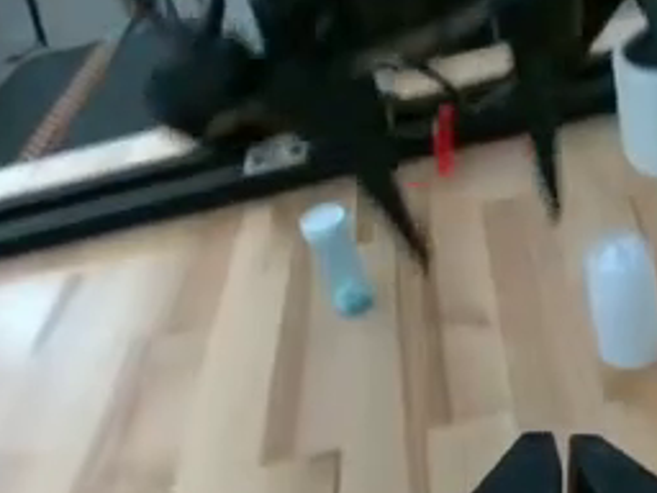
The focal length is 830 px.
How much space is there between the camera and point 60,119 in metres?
3.439

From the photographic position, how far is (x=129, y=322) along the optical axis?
56.9cm

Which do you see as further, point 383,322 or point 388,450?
point 383,322

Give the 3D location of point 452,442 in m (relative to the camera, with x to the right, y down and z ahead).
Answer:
(0.059, 0.093, 0.387)

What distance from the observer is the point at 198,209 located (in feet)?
2.181

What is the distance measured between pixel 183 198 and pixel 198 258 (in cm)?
7.5

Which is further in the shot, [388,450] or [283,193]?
[283,193]

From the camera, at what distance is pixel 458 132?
2.023 feet

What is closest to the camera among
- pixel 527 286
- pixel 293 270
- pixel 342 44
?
pixel 342 44

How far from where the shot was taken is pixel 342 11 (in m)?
0.290

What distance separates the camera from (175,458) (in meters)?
0.445

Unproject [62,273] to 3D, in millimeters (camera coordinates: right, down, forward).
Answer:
(-188, 22, 650)

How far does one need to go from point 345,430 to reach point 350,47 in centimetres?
20.1

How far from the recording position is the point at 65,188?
2.416 feet

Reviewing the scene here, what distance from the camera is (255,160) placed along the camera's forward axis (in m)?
0.665

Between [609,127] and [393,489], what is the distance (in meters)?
0.330

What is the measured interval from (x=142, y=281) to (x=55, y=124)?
117.56 inches

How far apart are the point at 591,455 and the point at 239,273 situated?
1.609 feet

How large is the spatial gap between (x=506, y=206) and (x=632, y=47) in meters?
0.127

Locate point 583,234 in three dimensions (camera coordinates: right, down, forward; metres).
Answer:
(0.154, -0.008, 0.486)

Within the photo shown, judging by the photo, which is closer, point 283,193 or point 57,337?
point 57,337

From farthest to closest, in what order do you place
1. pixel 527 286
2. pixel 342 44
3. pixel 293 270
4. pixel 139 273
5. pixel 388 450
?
pixel 139 273 > pixel 293 270 > pixel 527 286 > pixel 388 450 > pixel 342 44

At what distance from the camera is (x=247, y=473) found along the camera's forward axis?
1.370 ft
